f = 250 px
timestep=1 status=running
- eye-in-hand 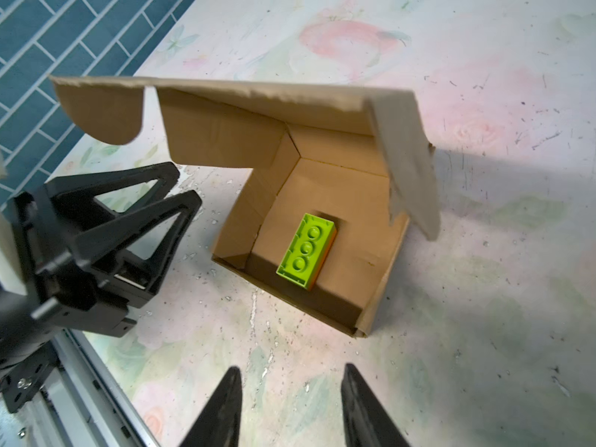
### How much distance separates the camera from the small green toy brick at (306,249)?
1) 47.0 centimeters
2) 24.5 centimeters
2) 24.5 centimeters

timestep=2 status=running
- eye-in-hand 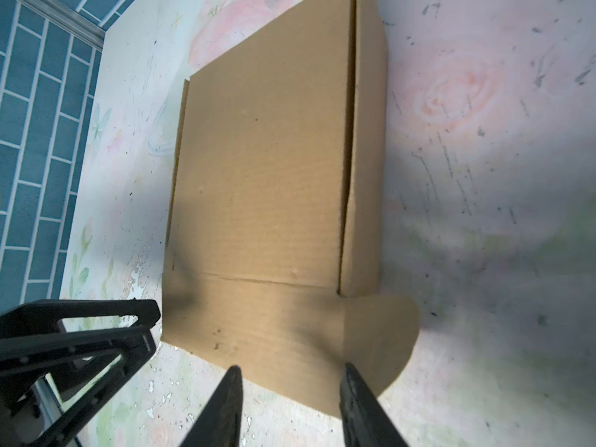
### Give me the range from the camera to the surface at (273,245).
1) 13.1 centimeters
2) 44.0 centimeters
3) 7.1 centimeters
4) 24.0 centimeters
1) 13.1 centimeters

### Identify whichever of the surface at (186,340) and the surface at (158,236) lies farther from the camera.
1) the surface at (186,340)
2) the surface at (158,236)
2) the surface at (158,236)

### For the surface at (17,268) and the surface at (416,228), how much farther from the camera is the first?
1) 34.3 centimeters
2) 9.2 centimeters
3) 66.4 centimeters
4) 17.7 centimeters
1) 34.3 centimeters

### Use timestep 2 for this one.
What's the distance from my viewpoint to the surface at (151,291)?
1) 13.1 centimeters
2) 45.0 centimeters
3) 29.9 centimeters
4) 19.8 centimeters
3) 29.9 centimeters

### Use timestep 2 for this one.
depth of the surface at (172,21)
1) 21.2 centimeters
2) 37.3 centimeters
2) 37.3 centimeters

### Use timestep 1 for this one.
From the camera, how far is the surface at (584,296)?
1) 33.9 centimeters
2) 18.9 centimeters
2) 18.9 centimeters

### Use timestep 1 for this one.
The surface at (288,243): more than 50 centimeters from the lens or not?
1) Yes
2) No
2) No

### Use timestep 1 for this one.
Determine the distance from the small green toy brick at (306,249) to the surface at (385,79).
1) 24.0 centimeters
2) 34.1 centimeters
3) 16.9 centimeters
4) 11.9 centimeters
1) 24.0 centimeters

